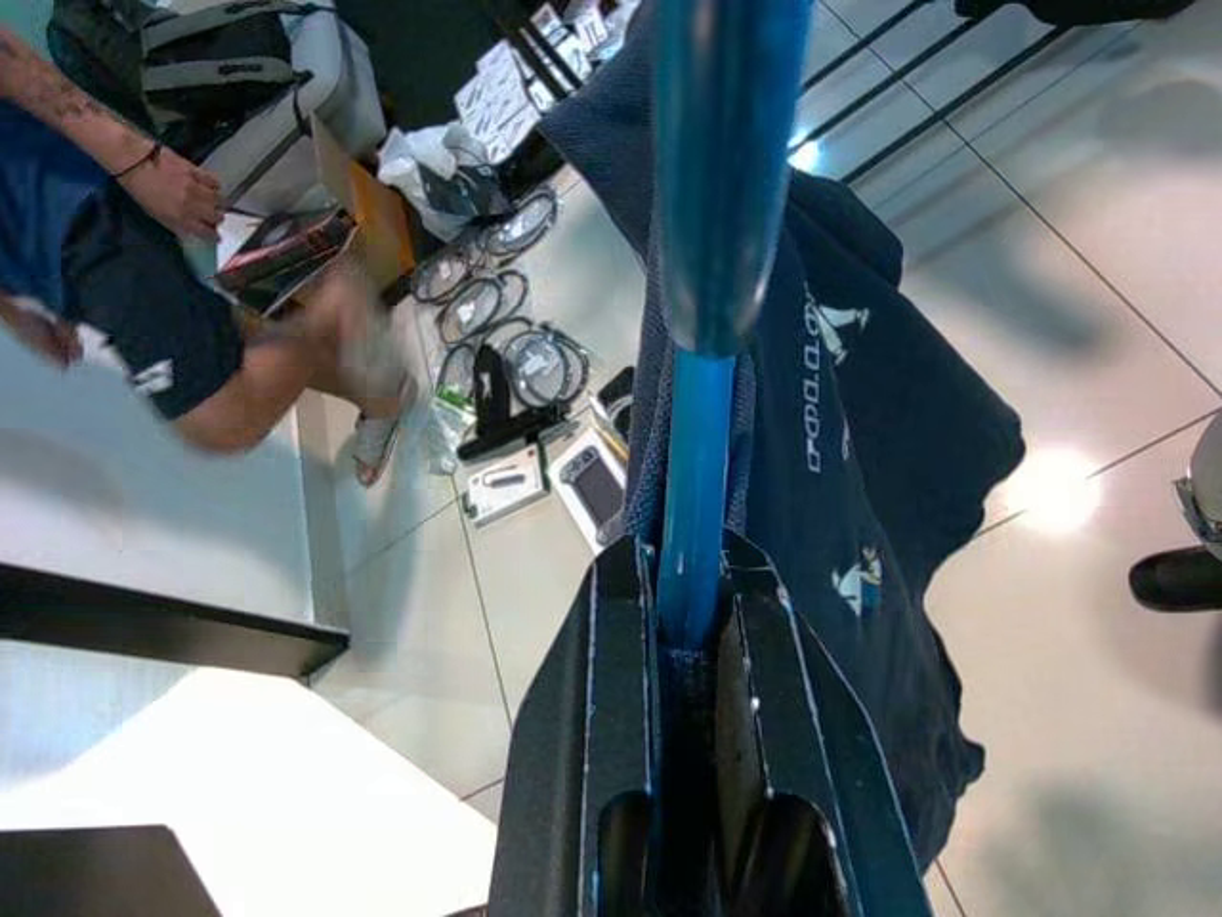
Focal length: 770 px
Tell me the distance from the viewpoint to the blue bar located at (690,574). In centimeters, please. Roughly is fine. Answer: Approximately 8 cm.
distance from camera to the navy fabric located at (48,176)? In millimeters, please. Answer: Looks like 885 mm.
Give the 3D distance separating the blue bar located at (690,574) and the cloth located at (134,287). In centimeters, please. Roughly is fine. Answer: They're about 109 cm apart.
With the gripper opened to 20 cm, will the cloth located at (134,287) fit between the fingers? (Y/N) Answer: Y
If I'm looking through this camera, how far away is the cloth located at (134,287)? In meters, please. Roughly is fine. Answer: The cloth located at (134,287) sits about 0.96 m away.
